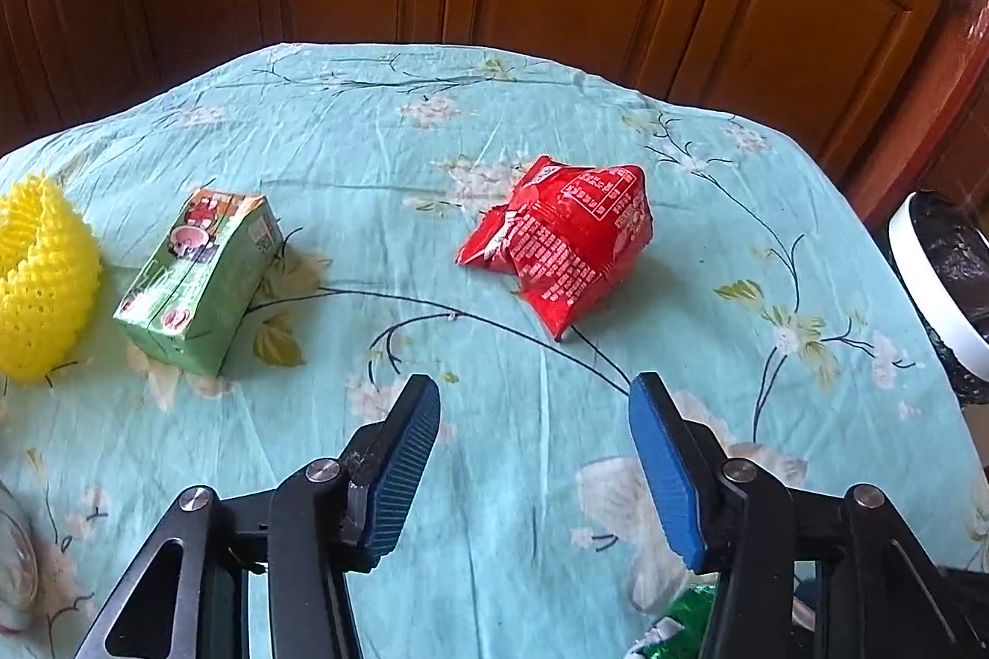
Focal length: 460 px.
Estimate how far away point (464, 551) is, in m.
0.144
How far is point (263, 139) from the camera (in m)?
0.265
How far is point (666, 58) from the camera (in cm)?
77.6
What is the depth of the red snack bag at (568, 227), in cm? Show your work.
Real size ≈ 7.1 cm
Opposite edges: (519, 291), (618, 166)
Apparent size = √((618 - 519)² + (291 - 166)²) = 159 px
Depth = focal length · real size / apparent size = 460 · 7.1 / 159 = 20.5 cm
